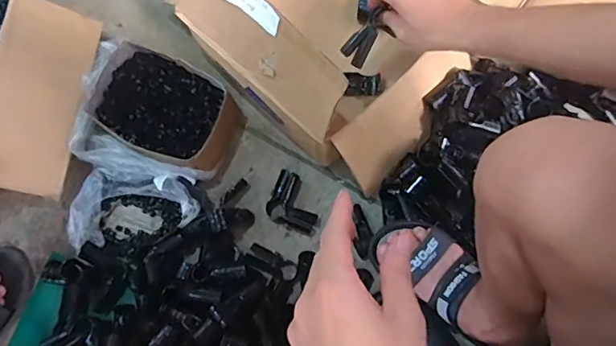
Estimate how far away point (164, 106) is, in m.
0.78
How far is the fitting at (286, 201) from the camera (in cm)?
81.0
